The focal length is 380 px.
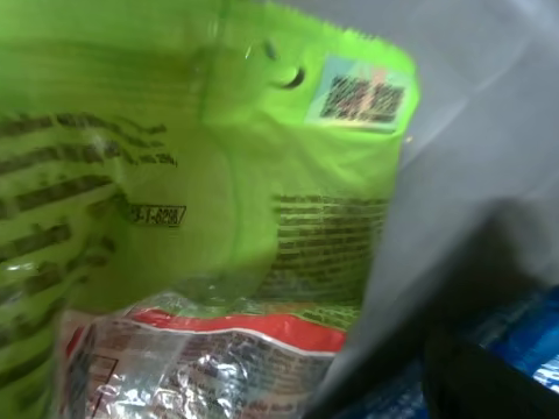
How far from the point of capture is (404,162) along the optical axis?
0.475 feet

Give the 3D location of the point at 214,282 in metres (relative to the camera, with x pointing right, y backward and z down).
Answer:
(-0.020, -0.113, 0.022)

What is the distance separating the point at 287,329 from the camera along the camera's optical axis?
113 mm

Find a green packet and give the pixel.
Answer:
[104,175]

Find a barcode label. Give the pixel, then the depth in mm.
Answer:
[366, 99], 127 mm

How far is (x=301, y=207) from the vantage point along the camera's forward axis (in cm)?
12.0

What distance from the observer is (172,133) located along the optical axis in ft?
0.36

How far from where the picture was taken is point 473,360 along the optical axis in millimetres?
81

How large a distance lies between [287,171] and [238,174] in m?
0.02

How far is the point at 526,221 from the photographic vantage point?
5.93 inches

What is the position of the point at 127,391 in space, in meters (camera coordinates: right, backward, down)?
(-0.043, -0.103, 0.052)

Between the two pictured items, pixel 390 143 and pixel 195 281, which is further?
pixel 390 143

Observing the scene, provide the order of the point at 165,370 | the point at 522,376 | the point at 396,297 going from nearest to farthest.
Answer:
the point at 522,376 < the point at 165,370 < the point at 396,297

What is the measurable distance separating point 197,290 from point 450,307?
0.10 meters

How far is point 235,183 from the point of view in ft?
0.37

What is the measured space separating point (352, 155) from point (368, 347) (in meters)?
0.07

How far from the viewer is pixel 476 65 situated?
0.14 meters

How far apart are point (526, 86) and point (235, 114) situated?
0.343ft

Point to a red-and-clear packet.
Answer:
[209, 367]

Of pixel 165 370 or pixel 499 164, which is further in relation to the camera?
pixel 499 164
